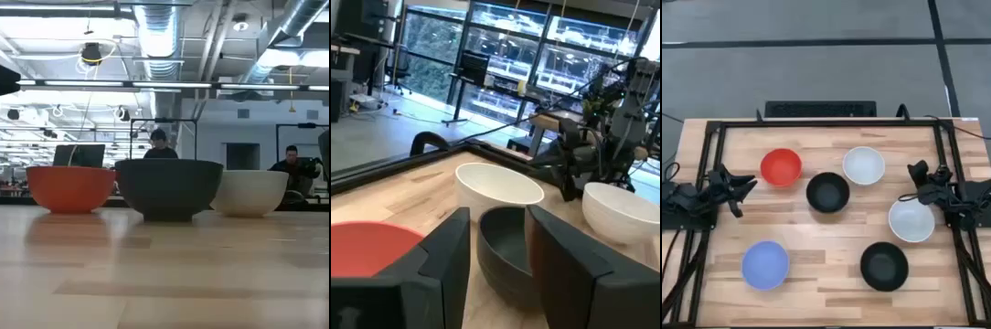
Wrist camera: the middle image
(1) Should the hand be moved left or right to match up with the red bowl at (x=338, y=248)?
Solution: left
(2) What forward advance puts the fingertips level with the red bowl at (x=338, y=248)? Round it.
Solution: approximately 5 in
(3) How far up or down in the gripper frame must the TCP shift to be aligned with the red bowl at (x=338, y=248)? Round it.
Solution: down 4 in
